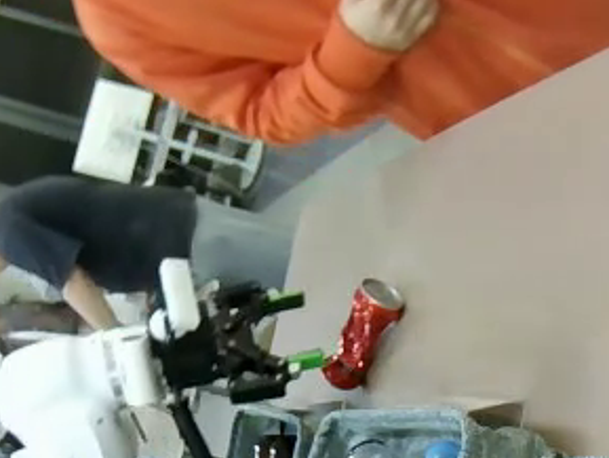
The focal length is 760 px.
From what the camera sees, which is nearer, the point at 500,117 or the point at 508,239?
the point at 508,239

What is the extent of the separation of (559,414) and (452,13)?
1.617 ft

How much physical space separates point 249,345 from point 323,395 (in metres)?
0.201

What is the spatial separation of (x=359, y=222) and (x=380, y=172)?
0.241 ft

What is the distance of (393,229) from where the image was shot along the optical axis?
0.901 metres

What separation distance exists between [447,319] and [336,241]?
1.192 feet

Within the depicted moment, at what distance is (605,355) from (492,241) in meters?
0.208

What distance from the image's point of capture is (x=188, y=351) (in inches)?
29.79

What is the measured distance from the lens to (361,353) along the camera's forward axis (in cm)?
83.8

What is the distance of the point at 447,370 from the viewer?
0.697 m

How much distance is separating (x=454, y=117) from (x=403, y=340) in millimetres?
302

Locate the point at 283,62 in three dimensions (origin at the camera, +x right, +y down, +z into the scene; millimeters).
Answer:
(-25, -205, 930)

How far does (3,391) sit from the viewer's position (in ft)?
2.472

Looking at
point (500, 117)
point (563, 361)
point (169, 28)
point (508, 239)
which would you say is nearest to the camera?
point (563, 361)

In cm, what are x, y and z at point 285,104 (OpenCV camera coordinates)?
(-2.3, -15.4, 94.4)

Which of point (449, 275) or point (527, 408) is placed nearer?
point (527, 408)

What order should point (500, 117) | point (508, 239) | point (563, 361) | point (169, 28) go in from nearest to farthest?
point (563, 361) → point (508, 239) → point (500, 117) → point (169, 28)

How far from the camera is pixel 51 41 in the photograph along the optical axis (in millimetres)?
5549

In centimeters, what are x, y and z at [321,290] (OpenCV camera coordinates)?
(2.4, 8.5, 107.4)

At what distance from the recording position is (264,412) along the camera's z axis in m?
1.021

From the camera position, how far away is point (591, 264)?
55.1 cm

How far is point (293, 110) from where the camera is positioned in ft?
3.109

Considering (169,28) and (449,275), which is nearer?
(449,275)
